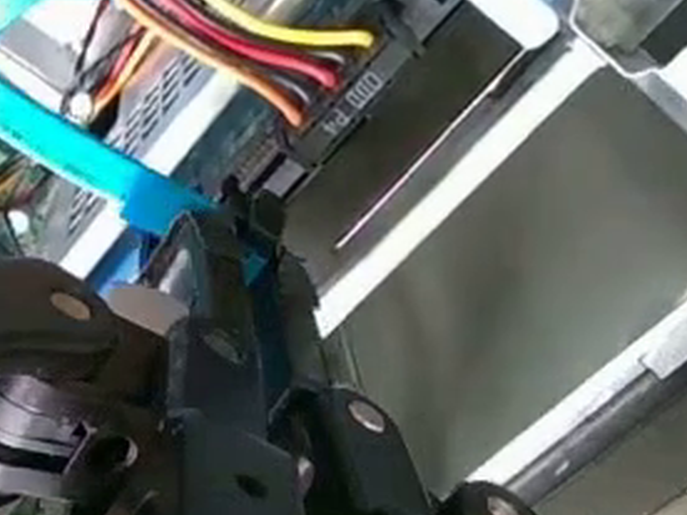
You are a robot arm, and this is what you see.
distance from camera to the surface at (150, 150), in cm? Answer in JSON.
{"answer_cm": 16.3}
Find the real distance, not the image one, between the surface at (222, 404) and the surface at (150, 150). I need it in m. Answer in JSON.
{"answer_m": 0.069}
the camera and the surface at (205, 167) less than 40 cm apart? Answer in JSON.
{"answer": true}
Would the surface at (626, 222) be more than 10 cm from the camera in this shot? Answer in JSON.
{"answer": true}
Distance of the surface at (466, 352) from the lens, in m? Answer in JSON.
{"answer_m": 0.248}
